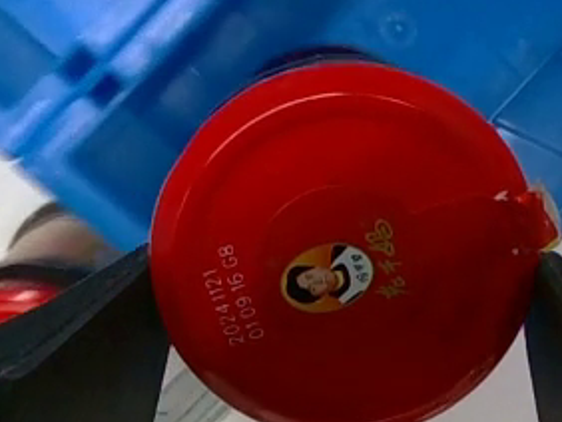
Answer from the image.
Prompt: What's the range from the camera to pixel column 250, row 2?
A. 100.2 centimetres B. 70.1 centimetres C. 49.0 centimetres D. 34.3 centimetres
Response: D. 34.3 centimetres

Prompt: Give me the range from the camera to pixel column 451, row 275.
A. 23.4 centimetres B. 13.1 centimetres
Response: B. 13.1 centimetres

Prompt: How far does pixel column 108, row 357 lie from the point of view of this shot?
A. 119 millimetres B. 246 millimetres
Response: A. 119 millimetres

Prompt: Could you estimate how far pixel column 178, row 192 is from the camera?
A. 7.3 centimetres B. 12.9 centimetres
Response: B. 12.9 centimetres

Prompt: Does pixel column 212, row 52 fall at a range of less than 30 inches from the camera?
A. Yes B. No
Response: A. Yes

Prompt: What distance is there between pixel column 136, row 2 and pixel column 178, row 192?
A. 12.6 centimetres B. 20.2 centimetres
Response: A. 12.6 centimetres

